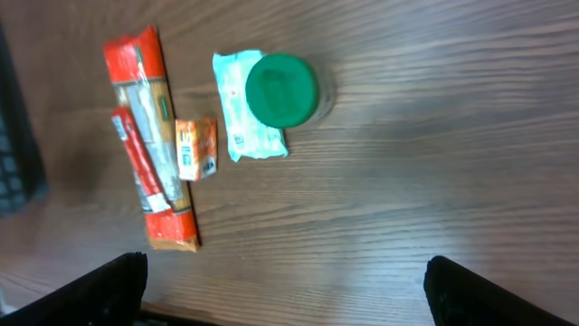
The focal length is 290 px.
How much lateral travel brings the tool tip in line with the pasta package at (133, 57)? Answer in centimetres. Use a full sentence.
The sideways correction needed to align the end effector with the pasta package at (133, 57) is 19.6cm left.

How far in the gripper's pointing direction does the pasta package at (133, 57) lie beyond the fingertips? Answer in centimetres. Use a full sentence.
The forward offset of the pasta package at (133, 57) from the gripper's fingertips along the approach axis is 31.7cm.

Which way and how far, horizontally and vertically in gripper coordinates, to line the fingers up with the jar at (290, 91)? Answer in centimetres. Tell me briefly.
Shift 0.2cm right and 2.1cm up.

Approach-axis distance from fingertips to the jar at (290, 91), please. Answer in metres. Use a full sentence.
The forward offset of the jar at (290, 91) from the gripper's fingertips along the approach axis is 0.184m.

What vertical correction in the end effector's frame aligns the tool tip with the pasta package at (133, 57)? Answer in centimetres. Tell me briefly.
Move the gripper 3.8cm up.

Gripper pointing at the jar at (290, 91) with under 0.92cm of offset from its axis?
no

